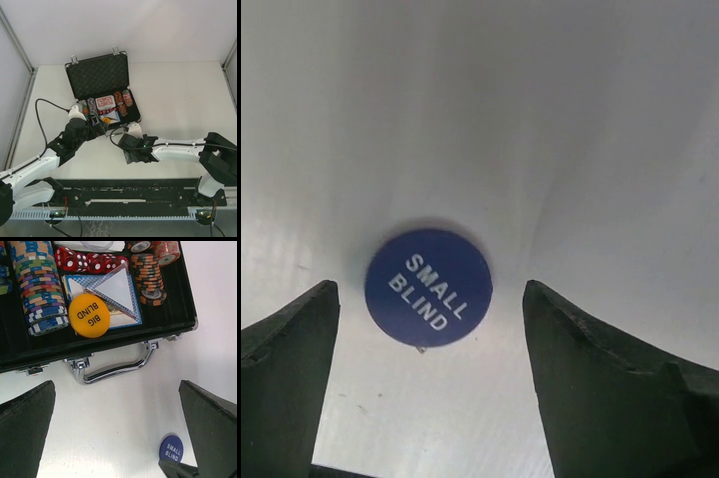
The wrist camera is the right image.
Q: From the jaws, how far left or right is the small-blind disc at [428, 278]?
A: 0.1 cm to the left.
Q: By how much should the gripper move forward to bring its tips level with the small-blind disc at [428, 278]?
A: 0.7 cm.
